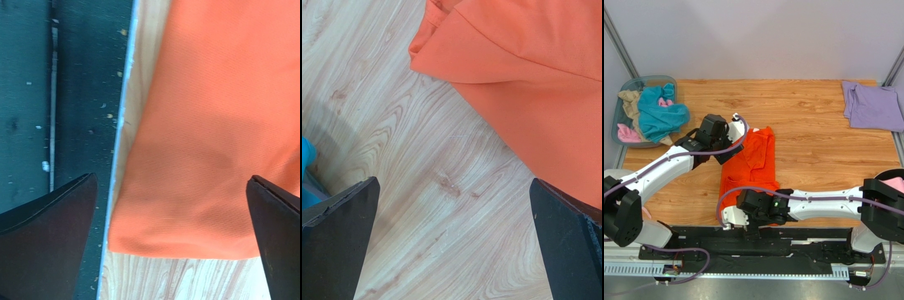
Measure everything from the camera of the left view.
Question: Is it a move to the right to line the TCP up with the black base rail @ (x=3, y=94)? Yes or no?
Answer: No

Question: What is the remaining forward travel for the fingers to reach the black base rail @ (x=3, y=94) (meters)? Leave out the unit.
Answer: 0.023

